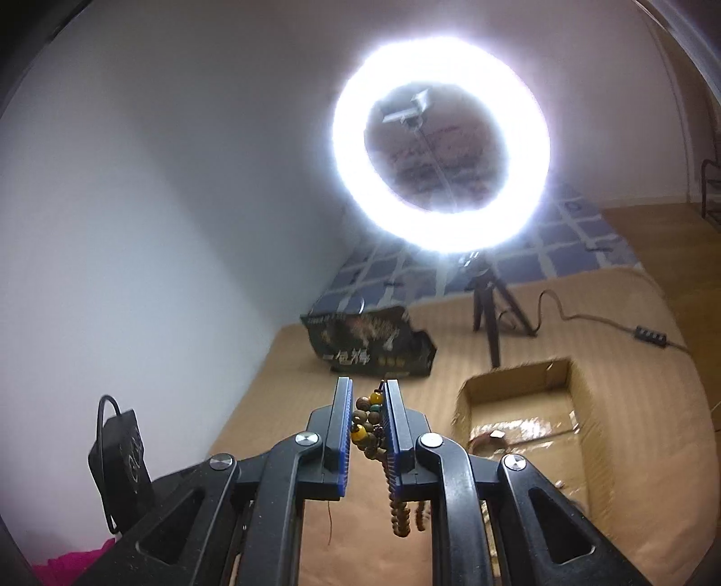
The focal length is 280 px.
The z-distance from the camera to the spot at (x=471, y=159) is 26.2 cm.
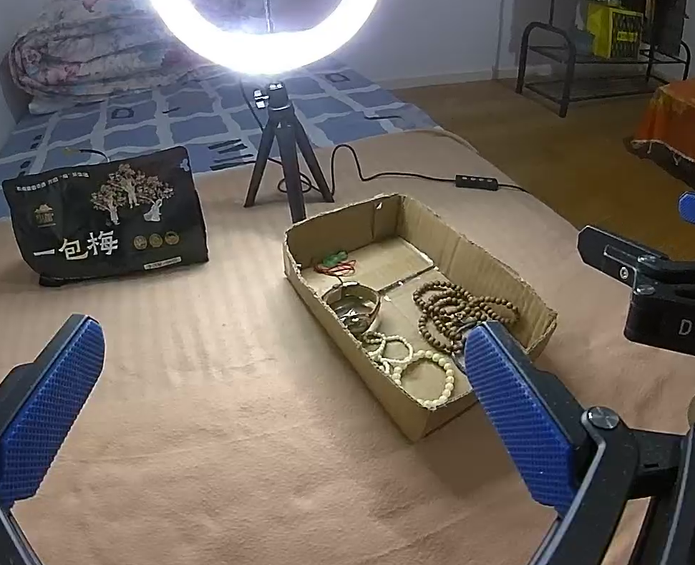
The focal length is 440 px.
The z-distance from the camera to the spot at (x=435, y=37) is 185.3 cm.
